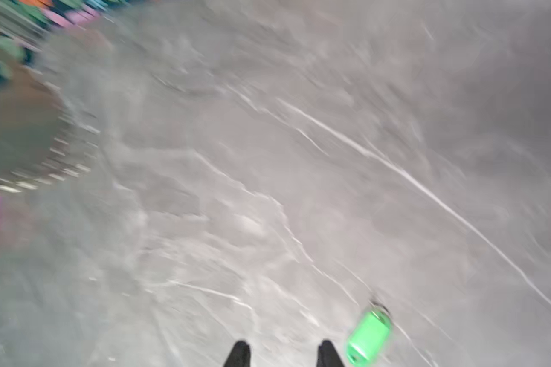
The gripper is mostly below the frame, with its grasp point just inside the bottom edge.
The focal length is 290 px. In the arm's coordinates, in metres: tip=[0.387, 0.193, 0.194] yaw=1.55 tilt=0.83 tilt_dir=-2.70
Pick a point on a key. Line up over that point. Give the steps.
Key: at (368, 339)
Going straight down, the gripper lands at: (367, 301)
Gap right in the image ≈ -0.001 m
Gap up in the image ≈ -0.028 m
Image right, in the arm's axes = (cos(yaw), sin(yaw)) = (cos(1.55), sin(1.55)) = (0.021, 1.000)
Image up, in the arm's axes = (-sin(yaw), cos(yaw)) = (-1.000, 0.021)
Move = gap right × image right + gap up × image up = -0.001 × (0.021, 1.000) + (-0.028) × (-1.000, 0.021) = (0.028, -0.002) m
Target = tip + move = (0.387, 0.193) + (0.028, -0.002) = (0.415, 0.191) m
Distance to move = √(0.028² + (-0.002)²) = 0.028 m
Lined up already (within 0.02 m)? 0.028 ≥ 0.02, so no
